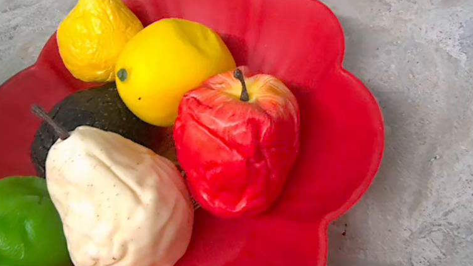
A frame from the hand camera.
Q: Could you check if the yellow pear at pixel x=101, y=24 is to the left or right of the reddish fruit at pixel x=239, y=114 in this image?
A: left
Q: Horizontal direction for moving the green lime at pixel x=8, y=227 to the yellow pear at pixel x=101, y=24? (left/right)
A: right
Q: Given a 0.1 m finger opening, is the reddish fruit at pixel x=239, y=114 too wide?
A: Nope.
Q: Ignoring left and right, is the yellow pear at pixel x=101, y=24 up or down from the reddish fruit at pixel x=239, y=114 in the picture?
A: up
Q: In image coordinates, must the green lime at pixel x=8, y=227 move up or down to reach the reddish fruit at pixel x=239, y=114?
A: up
